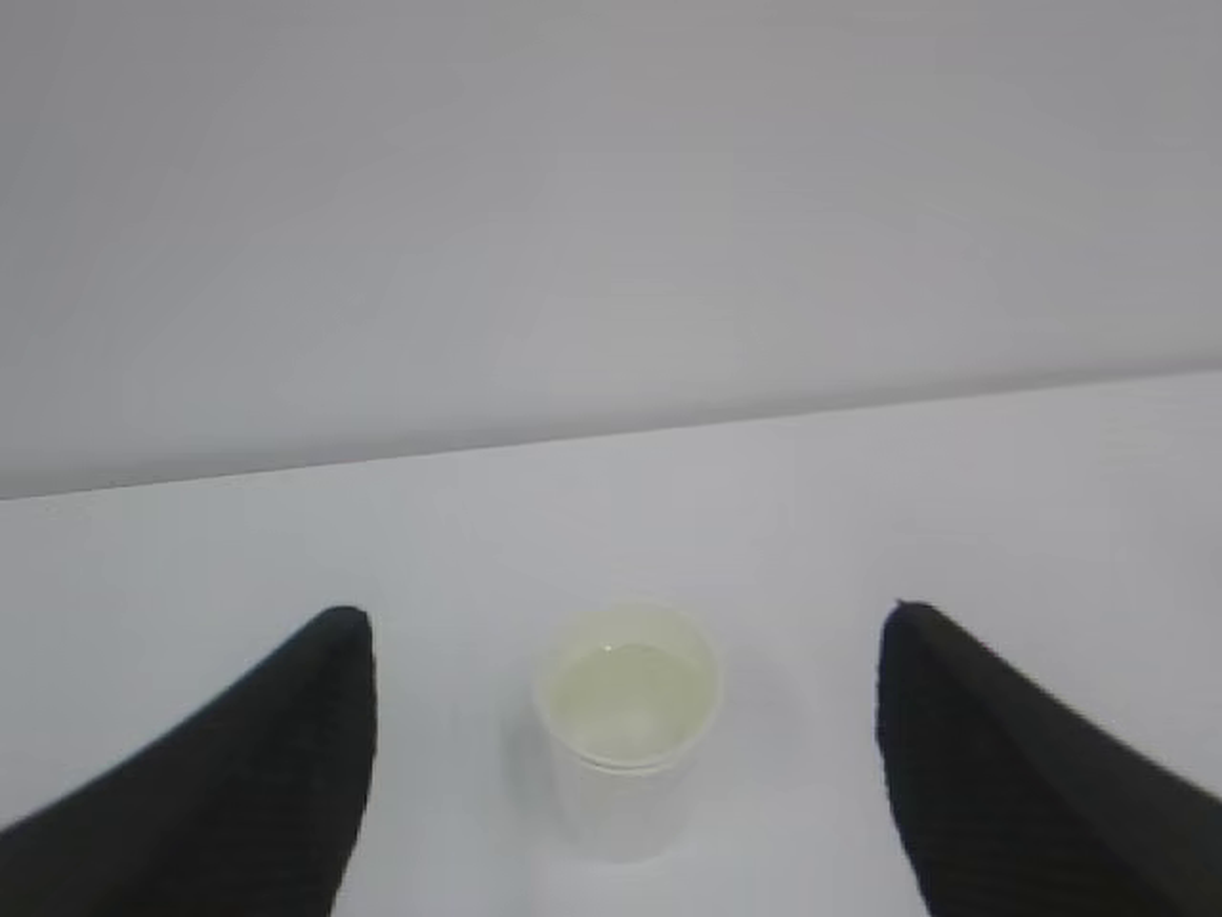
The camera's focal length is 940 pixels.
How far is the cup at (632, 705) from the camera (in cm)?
38.6
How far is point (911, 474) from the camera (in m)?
0.579
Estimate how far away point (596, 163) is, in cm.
50.6
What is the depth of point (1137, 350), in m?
0.678
